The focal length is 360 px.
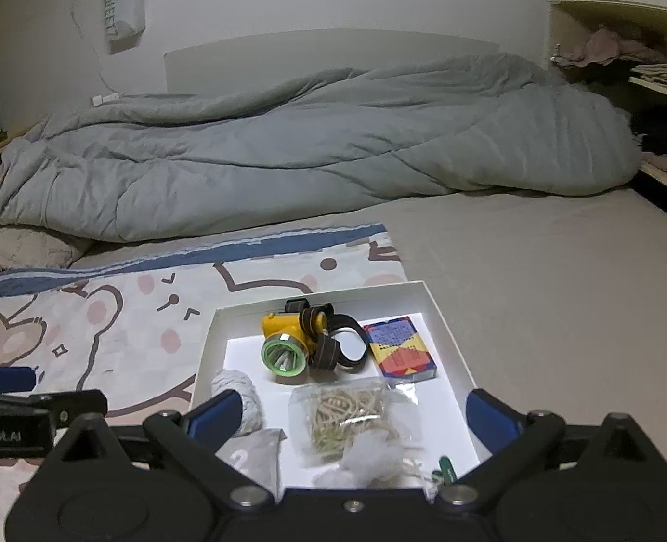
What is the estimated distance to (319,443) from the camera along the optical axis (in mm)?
295

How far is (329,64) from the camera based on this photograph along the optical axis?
41.28 inches

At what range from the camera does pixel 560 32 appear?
961mm

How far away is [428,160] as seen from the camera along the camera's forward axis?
72.7cm

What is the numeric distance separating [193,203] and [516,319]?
2.061 ft

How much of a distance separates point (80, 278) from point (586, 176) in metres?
1.195

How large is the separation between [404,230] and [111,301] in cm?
53.4

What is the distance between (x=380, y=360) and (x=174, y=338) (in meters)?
0.286

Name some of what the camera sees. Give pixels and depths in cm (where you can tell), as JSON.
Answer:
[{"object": "grey-white yarn ball", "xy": [250, 407]}, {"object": "colourful card box", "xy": [400, 350], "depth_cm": 38.5}, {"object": "white box", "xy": [451, 340], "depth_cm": 35.3}, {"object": "yellow headlamp", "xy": [287, 343], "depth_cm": 35.7}]

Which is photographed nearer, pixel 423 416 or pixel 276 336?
pixel 423 416

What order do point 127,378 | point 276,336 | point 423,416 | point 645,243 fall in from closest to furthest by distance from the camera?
point 423,416
point 276,336
point 127,378
point 645,243

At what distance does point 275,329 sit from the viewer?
40.3 centimetres

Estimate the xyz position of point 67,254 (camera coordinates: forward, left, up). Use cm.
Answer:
(67.2, 62.6, 5.5)

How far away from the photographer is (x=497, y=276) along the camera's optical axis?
1.738ft

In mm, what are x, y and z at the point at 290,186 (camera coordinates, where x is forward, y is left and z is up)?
(711, 87, 171)

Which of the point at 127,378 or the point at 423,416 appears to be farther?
the point at 127,378

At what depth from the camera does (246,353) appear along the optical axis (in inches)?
16.79

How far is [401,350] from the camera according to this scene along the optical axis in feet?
1.268
